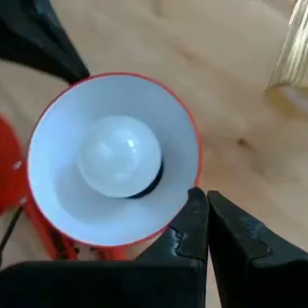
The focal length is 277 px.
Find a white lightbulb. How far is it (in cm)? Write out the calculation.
Position in the image: (120, 154)
Edge pixels: (103, 194), (140, 121)
Apparent span = √((140 − 103)² + (194 − 121)²) = 82 px
Real span ≈ 5.7 cm
Distance from the camera = focal length × real span ÷ apparent span = 277 × 5.7 ÷ 82 = 19.3 cm
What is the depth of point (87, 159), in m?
0.19
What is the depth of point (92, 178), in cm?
18.7
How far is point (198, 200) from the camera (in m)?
0.09
